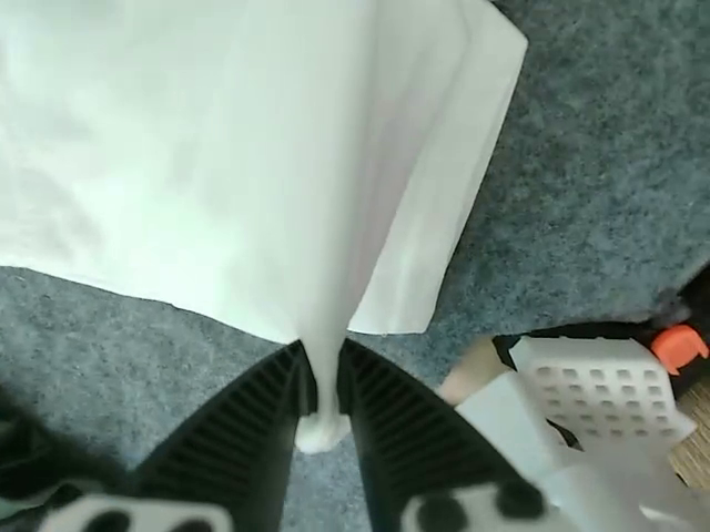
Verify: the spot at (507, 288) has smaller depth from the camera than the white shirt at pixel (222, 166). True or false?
False.
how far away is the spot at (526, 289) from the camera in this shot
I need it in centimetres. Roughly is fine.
20 cm.
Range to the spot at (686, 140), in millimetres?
174 mm.
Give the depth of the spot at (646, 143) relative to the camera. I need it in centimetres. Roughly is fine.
17 cm.
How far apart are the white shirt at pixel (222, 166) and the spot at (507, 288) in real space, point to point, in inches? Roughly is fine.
5 in.
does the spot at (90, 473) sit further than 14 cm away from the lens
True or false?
True.
